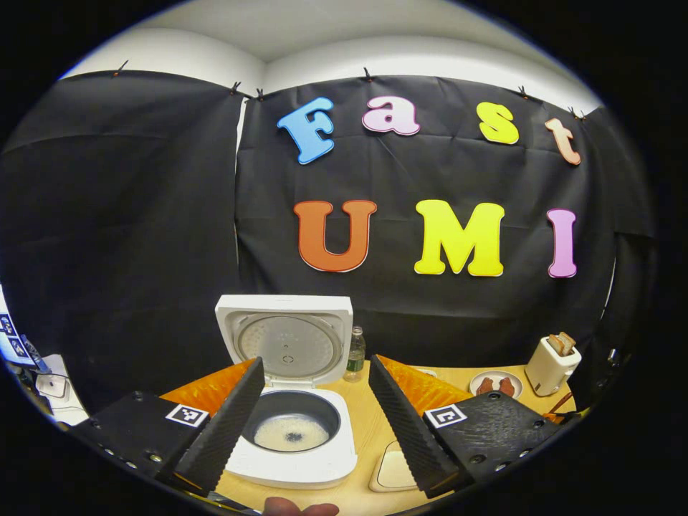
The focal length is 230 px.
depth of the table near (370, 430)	38.4 cm
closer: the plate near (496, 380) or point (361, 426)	point (361, 426)
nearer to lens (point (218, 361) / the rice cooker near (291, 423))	the rice cooker near (291, 423)
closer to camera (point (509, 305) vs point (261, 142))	point (509, 305)
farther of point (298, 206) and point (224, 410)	point (298, 206)
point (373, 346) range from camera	81.9 cm
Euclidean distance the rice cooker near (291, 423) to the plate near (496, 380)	60.6 cm
